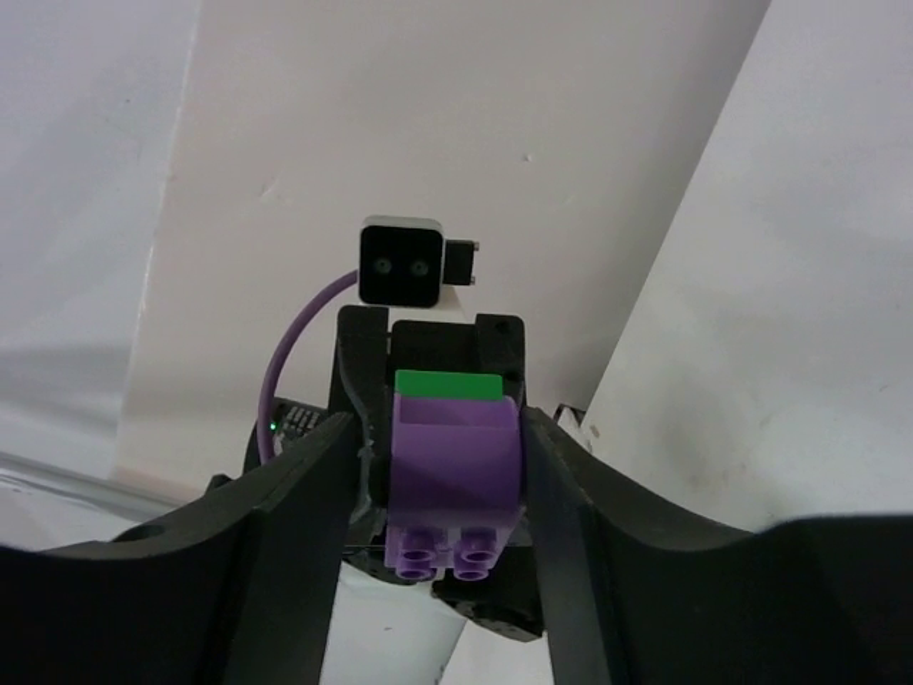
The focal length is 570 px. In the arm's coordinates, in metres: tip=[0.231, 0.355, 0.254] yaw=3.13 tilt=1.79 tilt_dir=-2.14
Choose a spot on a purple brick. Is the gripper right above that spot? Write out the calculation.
Purple brick: at (454, 494)
Spot straight below the gripper: (439, 419)
Offset right in the picture ≈ -0.012 m (measured parallel to the ground, though from here the point appears right of the landing spot)
Offset up in the picture ≈ -0.014 m
Picture right, in the arm's axes = (cos(yaw), sin(yaw)) = (cos(3.13), sin(3.13)) = (-1.000, 0.012)
Picture up, in the arm's axes = (-sin(yaw), cos(yaw)) = (-0.012, -1.000)
Move = offset right · picture right + offset up · picture up = -0.012 · (-1.000, 0.012) + (-0.014) · (-0.012, -1.000) = (0.012, 0.014) m
New position = tip + move = (0.231, 0.355) + (0.012, 0.014) = (0.243, 0.369) m
Distance to move = √(0.012² + 0.014²) = 0.018 m
Lined up (within 0.02 m)? 0.018 < 0.02, so yes
